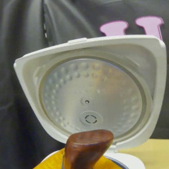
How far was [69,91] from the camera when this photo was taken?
0.623ft

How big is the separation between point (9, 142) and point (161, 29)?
100.3cm

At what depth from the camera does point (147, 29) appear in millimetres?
450

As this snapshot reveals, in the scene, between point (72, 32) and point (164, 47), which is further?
point (72, 32)

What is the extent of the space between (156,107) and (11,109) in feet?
2.13

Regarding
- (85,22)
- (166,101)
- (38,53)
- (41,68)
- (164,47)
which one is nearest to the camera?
(164,47)

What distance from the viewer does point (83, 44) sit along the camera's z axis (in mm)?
141

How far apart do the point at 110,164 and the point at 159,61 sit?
14.0 centimetres

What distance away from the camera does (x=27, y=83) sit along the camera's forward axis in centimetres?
18.5

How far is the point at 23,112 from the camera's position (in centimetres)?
61.5

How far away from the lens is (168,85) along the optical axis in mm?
469

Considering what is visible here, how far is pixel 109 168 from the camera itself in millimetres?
85

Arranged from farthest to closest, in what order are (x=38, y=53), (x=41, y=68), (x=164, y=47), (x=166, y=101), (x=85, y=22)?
(x=85, y=22), (x=166, y=101), (x=41, y=68), (x=38, y=53), (x=164, y=47)

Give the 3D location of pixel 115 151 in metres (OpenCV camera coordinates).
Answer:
(0.069, 0.158, 0.217)

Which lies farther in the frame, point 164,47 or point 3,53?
point 3,53

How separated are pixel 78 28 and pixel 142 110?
1.923 ft

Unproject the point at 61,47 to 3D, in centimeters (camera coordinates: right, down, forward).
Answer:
(-2.8, -5.4, 14.8)

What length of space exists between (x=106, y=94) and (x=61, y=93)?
7.1 cm

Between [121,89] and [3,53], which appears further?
[3,53]

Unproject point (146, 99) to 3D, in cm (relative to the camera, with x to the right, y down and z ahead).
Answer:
(9.0, 2.1, 15.9)

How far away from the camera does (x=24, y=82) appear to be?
18.0 centimetres

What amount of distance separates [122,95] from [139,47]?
8.0 cm

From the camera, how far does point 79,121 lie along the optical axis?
0.687 feet
